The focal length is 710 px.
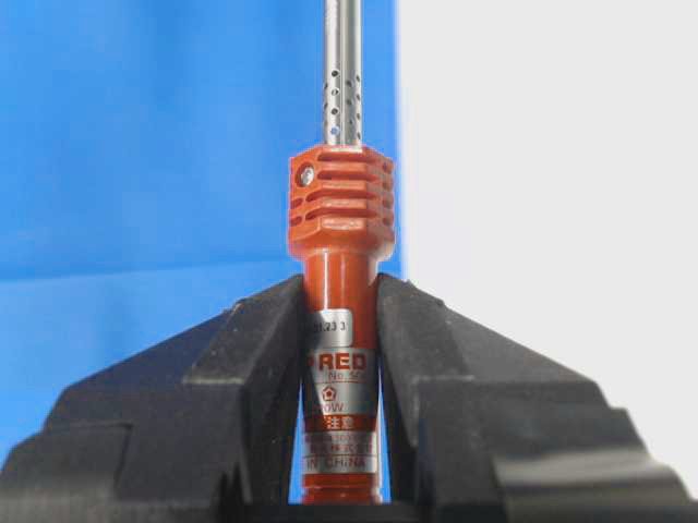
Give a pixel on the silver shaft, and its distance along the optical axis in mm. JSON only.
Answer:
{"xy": [341, 65], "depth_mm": 158}

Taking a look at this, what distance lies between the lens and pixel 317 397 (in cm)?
14.6

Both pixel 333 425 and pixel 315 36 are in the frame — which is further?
pixel 315 36

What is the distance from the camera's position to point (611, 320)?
0.229 m

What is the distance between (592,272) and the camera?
23.1 centimetres

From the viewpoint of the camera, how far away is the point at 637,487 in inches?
2.63

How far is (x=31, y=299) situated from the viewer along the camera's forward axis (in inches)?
11.00

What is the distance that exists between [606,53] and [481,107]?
45 mm

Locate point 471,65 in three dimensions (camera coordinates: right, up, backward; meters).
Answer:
(0.045, 0.072, -0.248)

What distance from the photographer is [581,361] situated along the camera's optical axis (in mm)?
229

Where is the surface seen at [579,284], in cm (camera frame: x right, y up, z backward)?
(7.7, -0.4, -23.2)

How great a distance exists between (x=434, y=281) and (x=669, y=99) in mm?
97

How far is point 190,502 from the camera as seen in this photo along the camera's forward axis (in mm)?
66

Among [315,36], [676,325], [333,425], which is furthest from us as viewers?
[315,36]

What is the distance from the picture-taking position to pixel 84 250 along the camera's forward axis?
0.276 meters

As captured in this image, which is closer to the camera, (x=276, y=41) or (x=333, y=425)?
(x=333, y=425)

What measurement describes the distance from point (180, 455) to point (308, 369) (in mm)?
77
